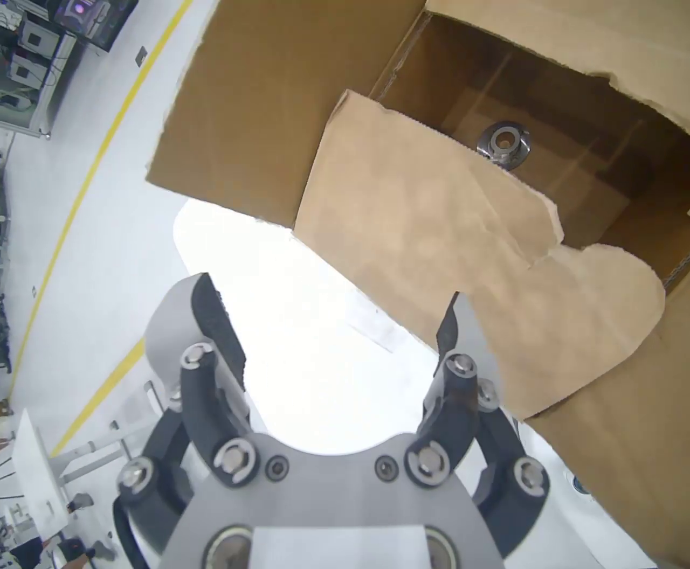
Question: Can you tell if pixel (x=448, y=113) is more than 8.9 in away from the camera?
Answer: Yes.

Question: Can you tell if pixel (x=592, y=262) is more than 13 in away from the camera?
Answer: No.

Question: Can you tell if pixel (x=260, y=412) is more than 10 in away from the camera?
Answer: Yes.

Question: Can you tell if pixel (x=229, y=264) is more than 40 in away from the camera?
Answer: No.

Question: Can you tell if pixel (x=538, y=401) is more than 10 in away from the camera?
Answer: No.

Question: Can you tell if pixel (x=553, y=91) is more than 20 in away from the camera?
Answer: No.

